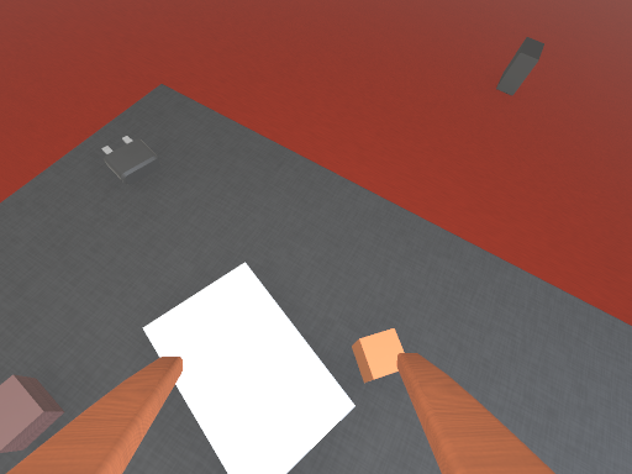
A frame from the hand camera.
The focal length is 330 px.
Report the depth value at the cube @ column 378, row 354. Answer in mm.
249 millimetres.
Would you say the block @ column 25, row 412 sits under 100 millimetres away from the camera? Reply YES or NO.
NO.
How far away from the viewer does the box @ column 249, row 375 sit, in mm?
228 millimetres.
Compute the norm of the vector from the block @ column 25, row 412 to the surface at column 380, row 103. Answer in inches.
69.6 inches.
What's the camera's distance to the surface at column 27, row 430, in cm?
21.3 centimetres.
